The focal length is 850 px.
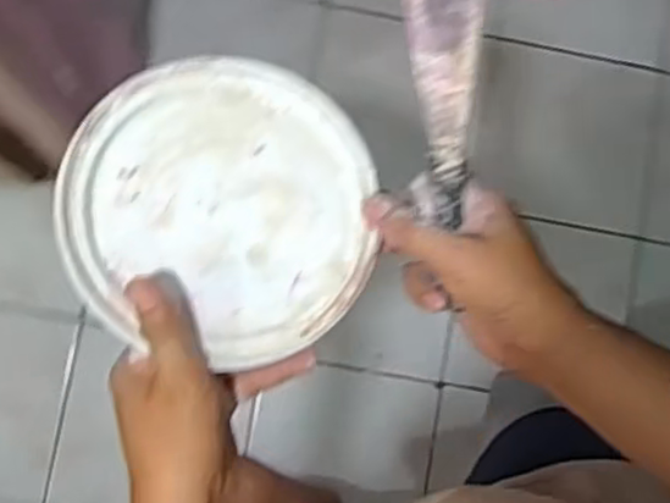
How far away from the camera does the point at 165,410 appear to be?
44.0 cm

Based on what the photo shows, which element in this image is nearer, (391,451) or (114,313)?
(114,313)

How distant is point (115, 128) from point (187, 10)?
1040 mm

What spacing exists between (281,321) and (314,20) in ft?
3.61

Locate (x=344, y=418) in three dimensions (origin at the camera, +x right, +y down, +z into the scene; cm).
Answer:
(1.6, 28.0, 143.0)

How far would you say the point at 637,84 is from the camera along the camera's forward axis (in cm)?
148.4

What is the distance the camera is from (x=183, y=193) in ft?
1.60

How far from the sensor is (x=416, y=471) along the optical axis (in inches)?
56.61

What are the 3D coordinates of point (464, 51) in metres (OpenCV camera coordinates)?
(0.072, -0.110, 0.471)

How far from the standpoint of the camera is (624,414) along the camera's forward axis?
0.45 metres

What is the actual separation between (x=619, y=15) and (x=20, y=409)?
124.6cm

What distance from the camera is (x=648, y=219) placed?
4.875ft

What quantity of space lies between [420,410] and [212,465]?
3.354 ft

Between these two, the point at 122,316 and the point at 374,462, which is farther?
the point at 374,462

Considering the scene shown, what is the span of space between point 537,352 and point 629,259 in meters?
1.08

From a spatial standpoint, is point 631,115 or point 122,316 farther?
point 631,115

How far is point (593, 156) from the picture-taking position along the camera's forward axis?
1.48 m

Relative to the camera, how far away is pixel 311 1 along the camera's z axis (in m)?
1.49

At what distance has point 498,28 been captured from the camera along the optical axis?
1.56m

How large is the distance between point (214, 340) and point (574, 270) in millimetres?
1095

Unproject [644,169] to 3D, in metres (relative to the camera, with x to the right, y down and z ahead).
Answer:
(0.542, -0.144, 1.490)
